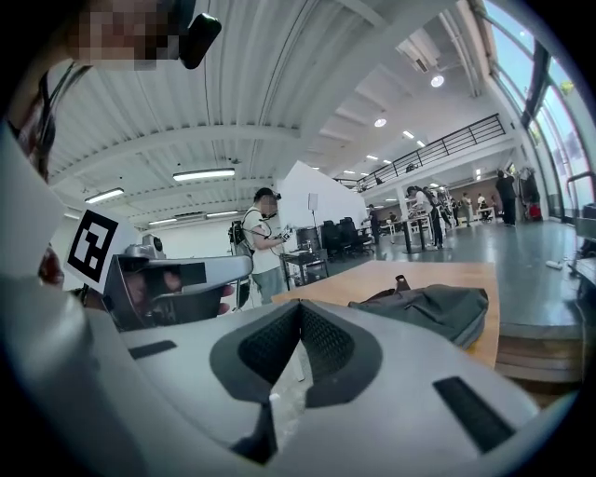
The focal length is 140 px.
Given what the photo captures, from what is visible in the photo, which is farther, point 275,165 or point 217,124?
point 275,165

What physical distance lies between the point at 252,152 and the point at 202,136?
1099 millimetres

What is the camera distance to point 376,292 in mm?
708

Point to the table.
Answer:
(410, 278)

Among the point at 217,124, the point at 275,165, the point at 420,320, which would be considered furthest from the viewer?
the point at 275,165

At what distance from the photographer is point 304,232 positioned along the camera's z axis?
378.6 cm

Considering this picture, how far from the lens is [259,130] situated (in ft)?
6.067

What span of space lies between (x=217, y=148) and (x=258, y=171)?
130.1 cm

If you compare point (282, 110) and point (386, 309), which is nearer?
point (386, 309)

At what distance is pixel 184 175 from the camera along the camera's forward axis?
6.777 feet

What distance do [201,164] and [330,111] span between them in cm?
264.9

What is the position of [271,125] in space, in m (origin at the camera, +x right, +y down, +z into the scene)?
(-0.478, -1.759, 1.928)

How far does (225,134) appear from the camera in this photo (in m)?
1.687

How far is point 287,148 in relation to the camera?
2.536 meters

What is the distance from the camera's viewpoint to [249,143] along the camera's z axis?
225.6 cm

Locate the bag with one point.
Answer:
(437, 309)

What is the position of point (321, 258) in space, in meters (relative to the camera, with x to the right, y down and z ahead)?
(0.353, 0.423, 2.323)

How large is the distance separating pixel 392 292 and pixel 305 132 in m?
2.404

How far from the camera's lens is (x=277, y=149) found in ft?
8.624
